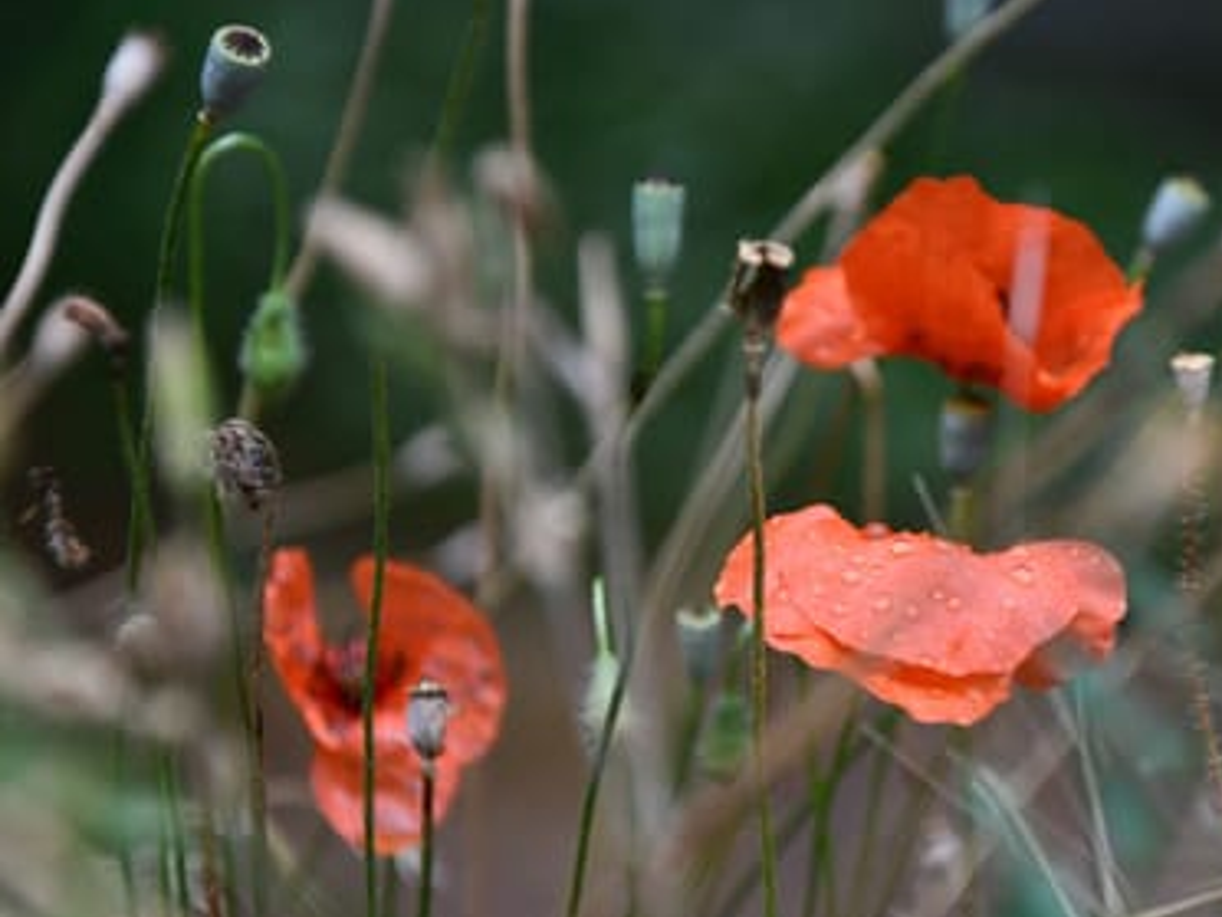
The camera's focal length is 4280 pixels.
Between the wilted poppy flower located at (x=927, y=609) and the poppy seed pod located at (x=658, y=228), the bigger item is the wilted poppy flower.
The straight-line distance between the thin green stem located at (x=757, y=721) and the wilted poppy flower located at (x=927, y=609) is 3 centimeters.
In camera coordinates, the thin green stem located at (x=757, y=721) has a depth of 65 centimeters.
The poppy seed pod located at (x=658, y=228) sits 71 centimeters from the camera.
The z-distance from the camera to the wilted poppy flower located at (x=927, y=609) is 66 centimeters.
